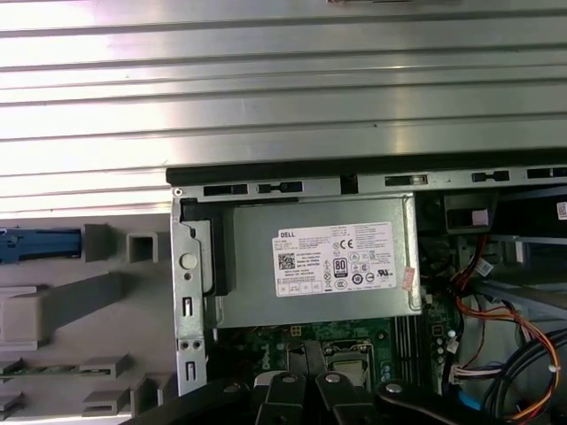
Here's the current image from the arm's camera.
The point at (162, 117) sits 38.3 centimetres from the camera.
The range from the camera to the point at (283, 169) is 21.4 centimetres.
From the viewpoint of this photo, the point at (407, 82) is 39.1 centimetres away.
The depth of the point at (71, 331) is 36.5 centimetres.
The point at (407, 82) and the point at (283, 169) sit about 25.7 centimetres from each other.
